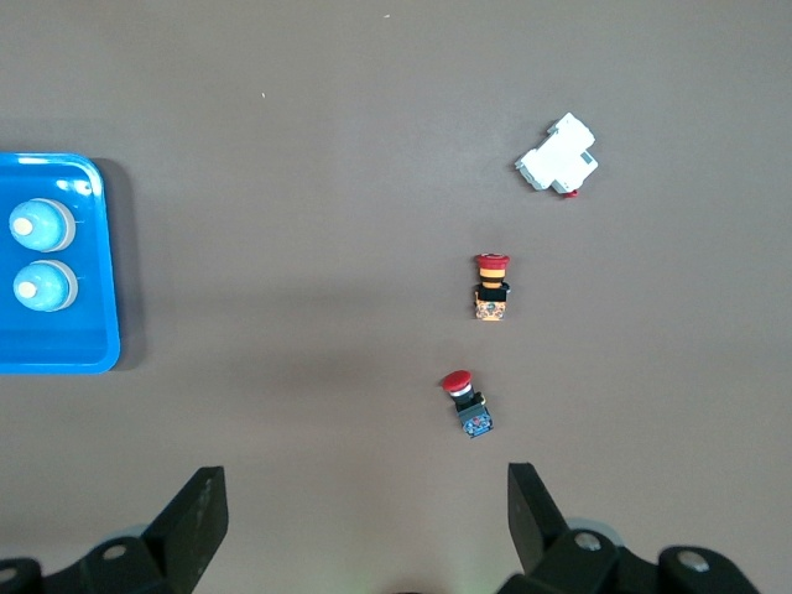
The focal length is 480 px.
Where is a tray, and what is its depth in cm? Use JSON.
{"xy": [76, 339], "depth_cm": 60.8}
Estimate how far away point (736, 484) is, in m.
0.627
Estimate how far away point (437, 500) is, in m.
0.640
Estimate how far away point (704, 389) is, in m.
0.606
